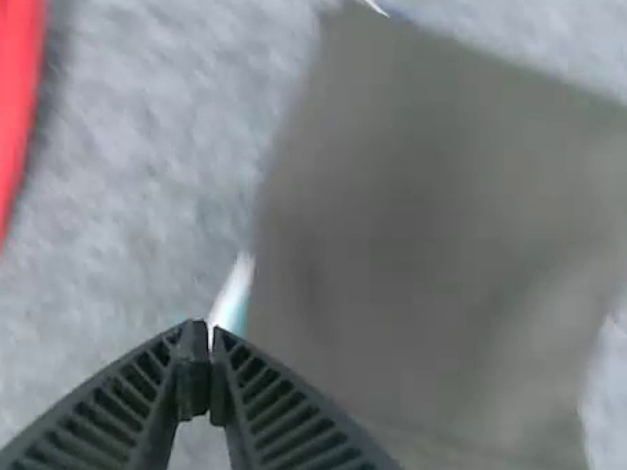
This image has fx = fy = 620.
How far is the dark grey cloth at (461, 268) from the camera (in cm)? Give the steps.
Actual size ≈ 13.9 cm
Endpoints: (262, 200), (603, 317)
Size in pixels = √((603 − 262)² + (317 − 200)²) = 361 px
Depth = focal length × actual size ÷ size in pixels = 620 × 13.9 ÷ 361 = 23.9 cm
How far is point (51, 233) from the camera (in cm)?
27.2
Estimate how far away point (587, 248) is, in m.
0.24
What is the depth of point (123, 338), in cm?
27.7
